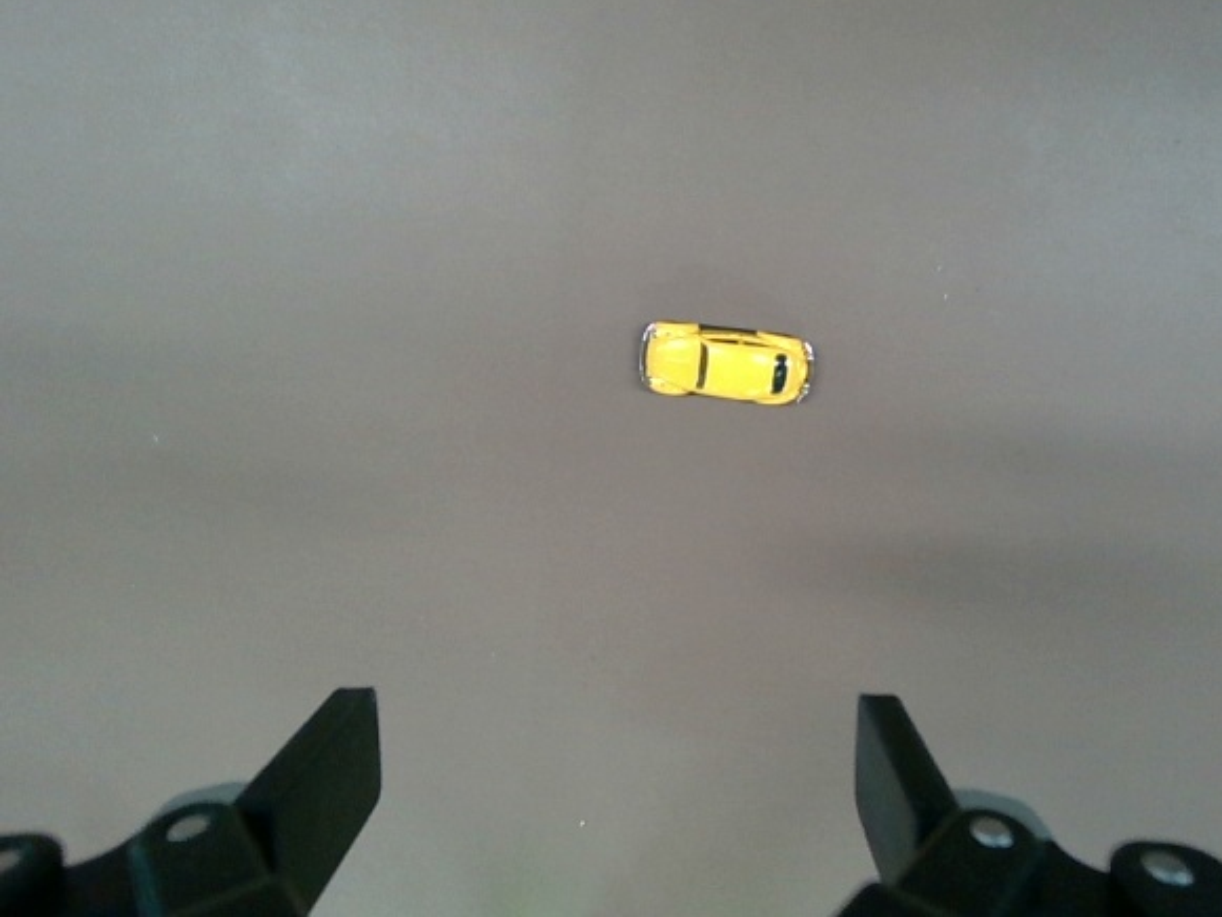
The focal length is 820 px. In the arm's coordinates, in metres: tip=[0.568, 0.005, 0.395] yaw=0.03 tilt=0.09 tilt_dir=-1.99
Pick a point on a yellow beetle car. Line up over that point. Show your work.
Yellow beetle car: pixel (688, 358)
Going straight down, the gripper lands at: (677, 394)
Offset right in the picture: about 0.008 m
Offset up in the picture: about 0.026 m
Picture right, in the arm's axes = (cos(yaw), sin(yaw)) = (cos(0.03), sin(0.03)) = (1.000, 0.030)
Picture up, in the arm's axes = (-sin(yaw), cos(yaw)) = (-0.030, 1.000)
Move = offset right * picture right + offset up * picture up = 0.008 * (1.000, 0.030) + 0.026 * (-0.030, 1.000) = (0.007, 0.026) m
Goal = tip + move = (0.568, 0.005) + (0.007, 0.026) = (0.575, 0.031) m
Distance to move = sqrt(0.007^2 + 0.026^2) = 0.027 m
Lined up to begin with (within 0.02 m)? 0.027 >= 0.02, so no
